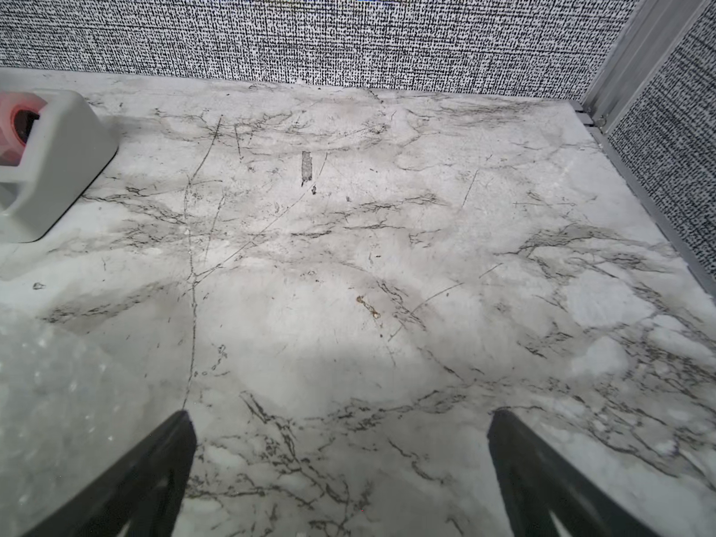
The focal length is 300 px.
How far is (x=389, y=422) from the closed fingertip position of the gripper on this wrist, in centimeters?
6.7

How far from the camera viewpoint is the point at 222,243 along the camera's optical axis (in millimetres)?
215

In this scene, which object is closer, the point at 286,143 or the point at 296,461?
the point at 296,461

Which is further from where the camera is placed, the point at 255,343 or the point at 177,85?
the point at 177,85

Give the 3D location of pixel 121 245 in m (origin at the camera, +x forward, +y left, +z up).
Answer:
(0.206, 0.169, 0.016)

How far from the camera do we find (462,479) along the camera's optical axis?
14.5 cm

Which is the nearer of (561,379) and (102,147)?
(561,379)

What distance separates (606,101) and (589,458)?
1.225ft

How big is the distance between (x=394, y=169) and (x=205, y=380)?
21.7cm

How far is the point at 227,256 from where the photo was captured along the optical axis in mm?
209

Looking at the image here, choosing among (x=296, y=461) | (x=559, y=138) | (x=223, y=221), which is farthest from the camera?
(x=559, y=138)

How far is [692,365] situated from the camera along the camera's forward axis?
185mm

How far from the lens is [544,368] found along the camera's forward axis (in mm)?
178

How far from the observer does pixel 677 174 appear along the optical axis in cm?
29.4

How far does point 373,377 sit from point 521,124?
323mm

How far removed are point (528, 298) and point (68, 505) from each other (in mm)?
226

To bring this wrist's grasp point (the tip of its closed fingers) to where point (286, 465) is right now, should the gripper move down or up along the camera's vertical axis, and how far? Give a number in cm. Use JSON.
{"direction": "down", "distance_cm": 3.7}

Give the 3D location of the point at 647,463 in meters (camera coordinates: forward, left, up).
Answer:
(0.154, -0.138, -0.087)

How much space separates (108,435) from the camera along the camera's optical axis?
0.143 m

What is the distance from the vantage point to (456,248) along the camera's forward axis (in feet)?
0.742

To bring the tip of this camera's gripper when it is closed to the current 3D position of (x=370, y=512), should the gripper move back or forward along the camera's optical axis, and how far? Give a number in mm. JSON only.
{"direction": "forward", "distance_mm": 38}

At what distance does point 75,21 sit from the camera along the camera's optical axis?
0.322 metres

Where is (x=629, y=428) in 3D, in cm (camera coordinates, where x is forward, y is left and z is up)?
(16.2, -13.8, -7.6)

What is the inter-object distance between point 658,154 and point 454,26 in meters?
0.238

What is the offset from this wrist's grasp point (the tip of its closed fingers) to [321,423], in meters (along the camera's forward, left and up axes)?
(0.057, 0.015, -0.024)

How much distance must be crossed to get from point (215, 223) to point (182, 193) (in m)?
0.045

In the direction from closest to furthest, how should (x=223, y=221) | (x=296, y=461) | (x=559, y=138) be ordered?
(x=296, y=461) < (x=223, y=221) < (x=559, y=138)
